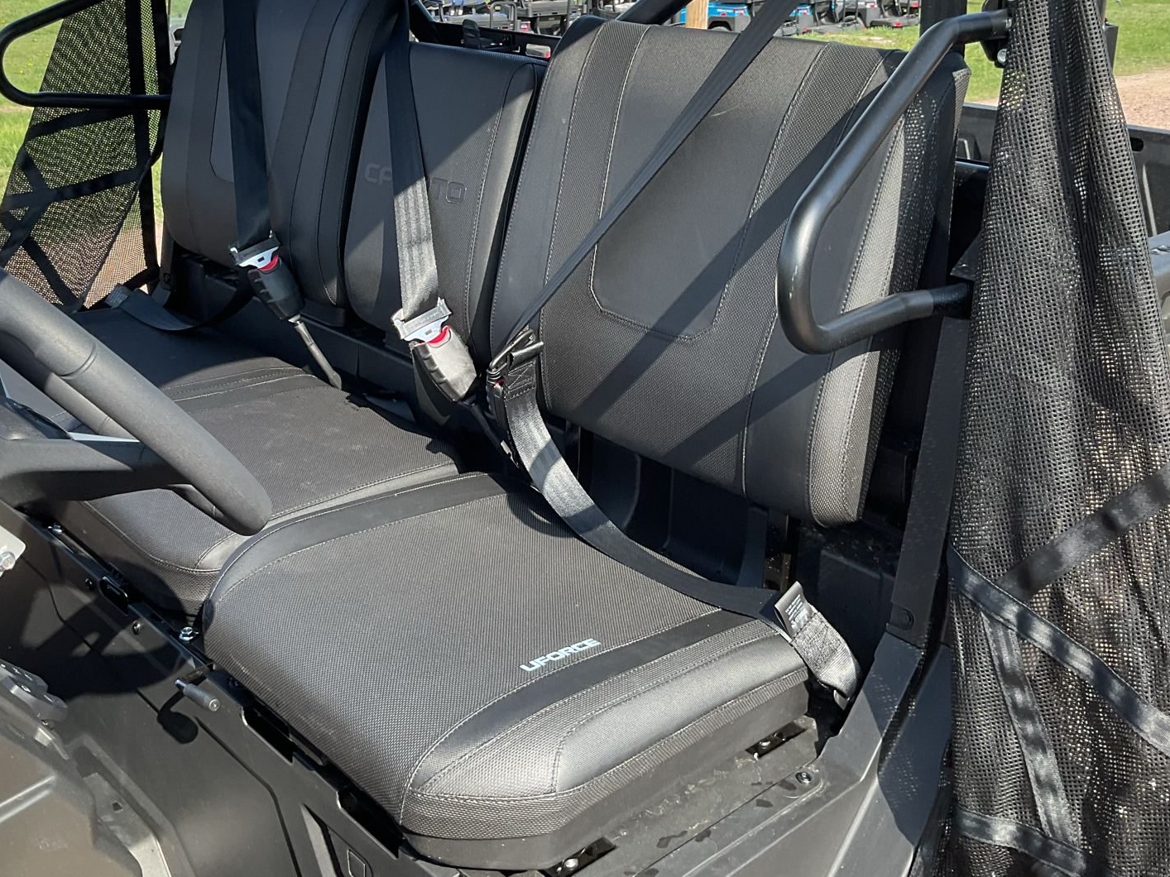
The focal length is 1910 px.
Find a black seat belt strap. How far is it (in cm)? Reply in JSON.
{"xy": [246, 58], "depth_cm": 252.4}
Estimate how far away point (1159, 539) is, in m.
1.546
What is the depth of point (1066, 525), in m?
1.572
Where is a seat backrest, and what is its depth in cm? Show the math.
Location: (717, 251)
Edges: (679, 27), (760, 504)
Span in the image = √((760 − 679)² + (504 − 27)²) = 484 px
Real span ≈ 47.7 cm
Distance from the camera = focal length × real span ÷ span in the image = 1910 × 47.7 ÷ 484 = 188.2 cm
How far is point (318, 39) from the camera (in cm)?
244.8
